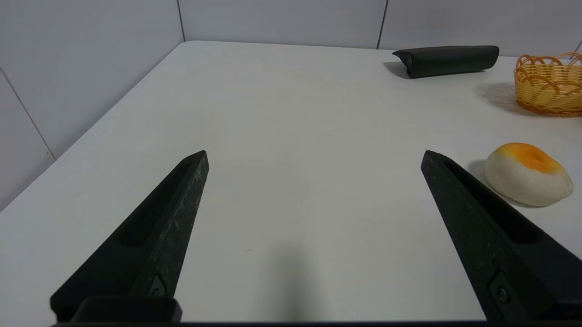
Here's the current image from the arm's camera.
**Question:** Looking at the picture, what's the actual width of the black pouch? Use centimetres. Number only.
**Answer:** 4.7

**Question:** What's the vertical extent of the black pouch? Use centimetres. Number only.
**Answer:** 3.8

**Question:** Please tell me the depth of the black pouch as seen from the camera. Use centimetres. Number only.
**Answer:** 46.9

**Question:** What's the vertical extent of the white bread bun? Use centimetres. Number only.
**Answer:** 3.3

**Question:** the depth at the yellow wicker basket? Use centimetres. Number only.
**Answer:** 38.2

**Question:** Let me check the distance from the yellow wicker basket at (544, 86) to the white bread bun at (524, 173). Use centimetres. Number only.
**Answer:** 21.2

